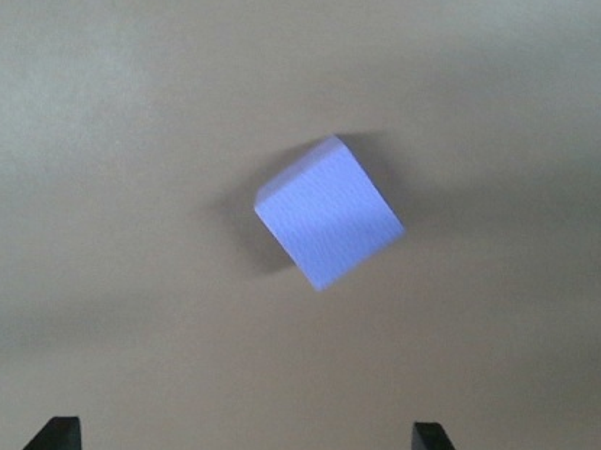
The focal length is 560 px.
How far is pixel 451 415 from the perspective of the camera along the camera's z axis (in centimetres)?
41.2

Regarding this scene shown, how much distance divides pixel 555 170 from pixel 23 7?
345mm

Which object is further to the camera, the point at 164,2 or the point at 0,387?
the point at 0,387

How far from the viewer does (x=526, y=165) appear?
0.37 metres

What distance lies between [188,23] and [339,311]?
0.21m

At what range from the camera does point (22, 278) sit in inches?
14.48

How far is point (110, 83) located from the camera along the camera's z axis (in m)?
0.34

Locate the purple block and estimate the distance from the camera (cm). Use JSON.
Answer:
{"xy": [329, 211], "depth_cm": 30.6}

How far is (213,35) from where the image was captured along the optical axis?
338mm

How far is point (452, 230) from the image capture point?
0.38 meters

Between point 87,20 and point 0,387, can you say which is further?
point 0,387

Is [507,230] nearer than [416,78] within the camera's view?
No

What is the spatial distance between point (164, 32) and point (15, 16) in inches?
3.47

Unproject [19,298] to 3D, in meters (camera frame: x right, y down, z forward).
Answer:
(-0.190, 0.050, 0.371)

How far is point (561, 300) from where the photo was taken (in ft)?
1.29

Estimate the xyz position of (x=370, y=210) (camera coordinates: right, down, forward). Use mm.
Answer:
(37, -8, 307)

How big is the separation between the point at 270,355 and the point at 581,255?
8.83 inches

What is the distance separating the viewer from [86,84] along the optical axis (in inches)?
13.38
